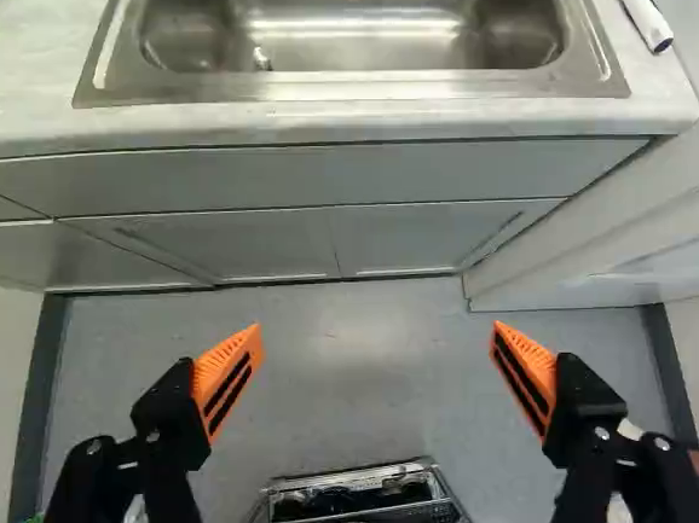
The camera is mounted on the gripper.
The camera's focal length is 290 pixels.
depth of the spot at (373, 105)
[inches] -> 12.2 in
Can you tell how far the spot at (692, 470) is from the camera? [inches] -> 3.1 in
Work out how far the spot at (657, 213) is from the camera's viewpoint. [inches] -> 13.4 in
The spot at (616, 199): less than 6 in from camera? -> no
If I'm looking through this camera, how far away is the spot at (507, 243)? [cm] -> 68.9 cm
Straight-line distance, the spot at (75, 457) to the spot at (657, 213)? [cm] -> 56.7 cm
